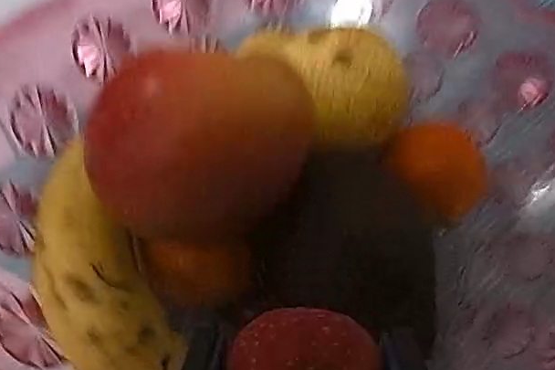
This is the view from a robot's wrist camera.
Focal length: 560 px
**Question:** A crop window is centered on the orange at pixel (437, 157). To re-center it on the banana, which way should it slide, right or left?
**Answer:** left

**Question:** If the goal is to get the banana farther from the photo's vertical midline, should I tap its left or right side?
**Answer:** right

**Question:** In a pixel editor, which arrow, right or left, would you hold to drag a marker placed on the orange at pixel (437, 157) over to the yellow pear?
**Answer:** left

